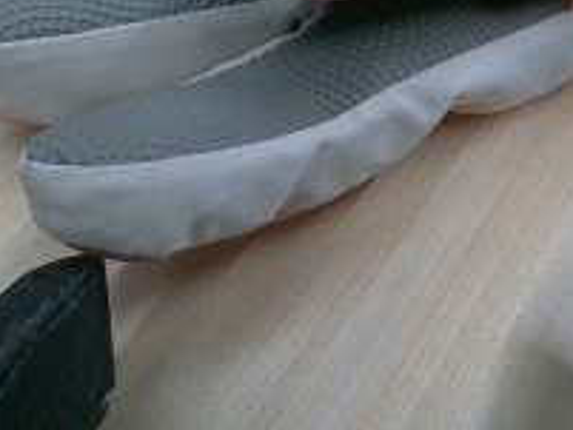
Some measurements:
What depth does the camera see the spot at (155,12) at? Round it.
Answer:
4 in.
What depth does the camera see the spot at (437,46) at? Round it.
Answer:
4 in.
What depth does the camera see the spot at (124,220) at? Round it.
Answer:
3 in.
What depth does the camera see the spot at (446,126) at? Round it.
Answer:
5 in.
